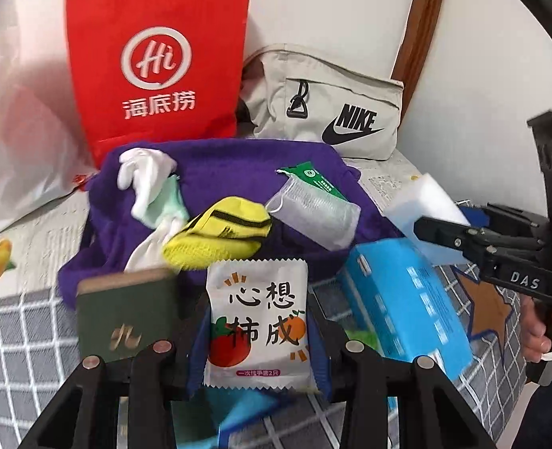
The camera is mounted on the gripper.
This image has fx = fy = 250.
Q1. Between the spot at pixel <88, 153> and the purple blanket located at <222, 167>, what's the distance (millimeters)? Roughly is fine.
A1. 211

